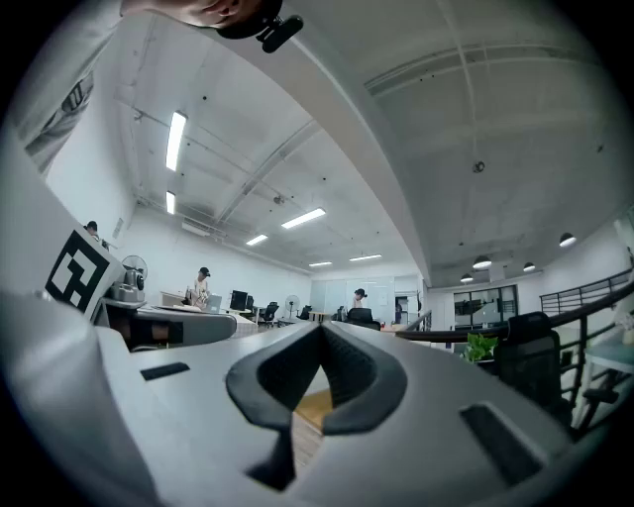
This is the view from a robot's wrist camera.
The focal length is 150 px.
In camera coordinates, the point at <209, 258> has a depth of 3.91 m.
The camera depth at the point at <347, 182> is 2.62 m.
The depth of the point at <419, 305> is 3.90 m.
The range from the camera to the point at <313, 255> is 5.77 m.
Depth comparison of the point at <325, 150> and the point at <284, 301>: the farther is the point at <284, 301>.
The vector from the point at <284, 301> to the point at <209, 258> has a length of 2.85 m.
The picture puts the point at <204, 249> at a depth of 3.89 m.
